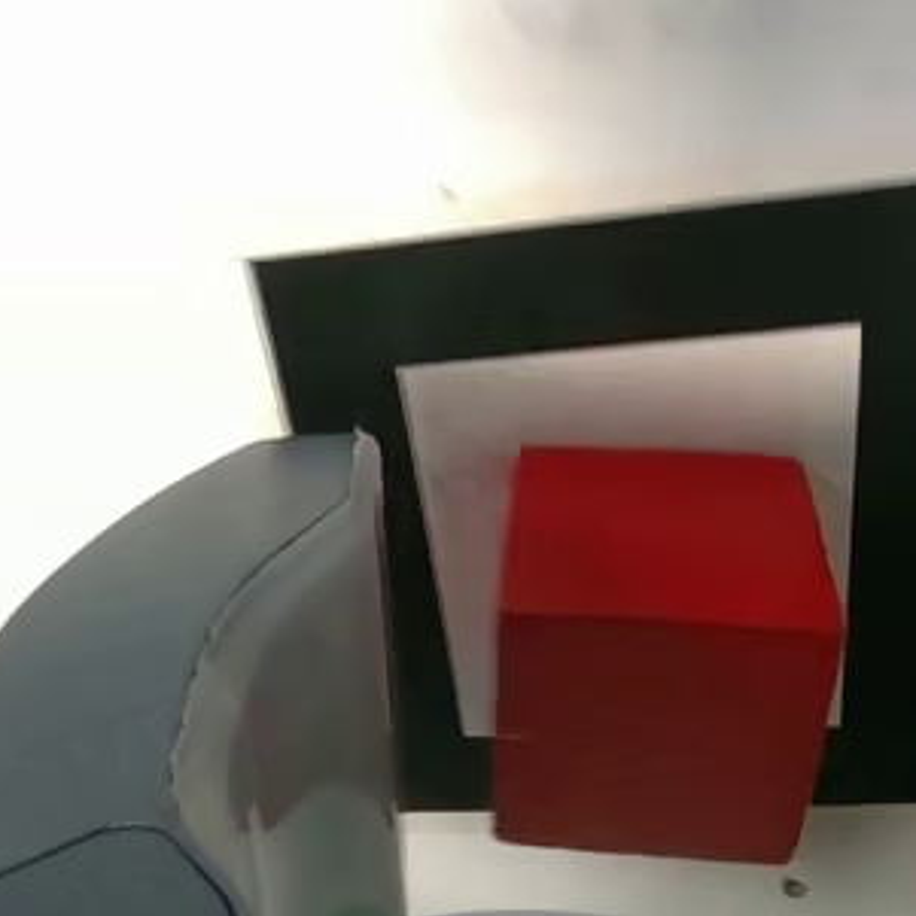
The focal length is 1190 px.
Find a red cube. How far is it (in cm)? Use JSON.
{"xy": [667, 616], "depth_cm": 13.8}
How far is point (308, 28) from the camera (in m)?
0.143
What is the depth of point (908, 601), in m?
0.176
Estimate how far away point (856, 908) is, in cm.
21.5
